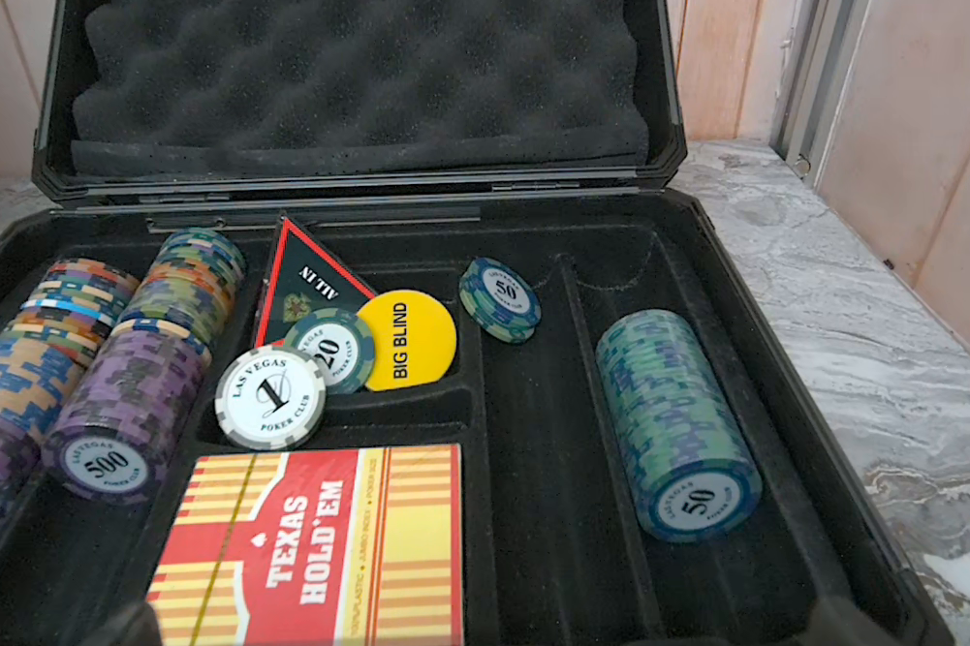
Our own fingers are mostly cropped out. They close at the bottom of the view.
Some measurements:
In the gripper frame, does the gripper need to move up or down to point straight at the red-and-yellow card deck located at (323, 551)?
Down.
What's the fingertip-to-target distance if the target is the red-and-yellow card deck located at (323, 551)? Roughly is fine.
5 inches.
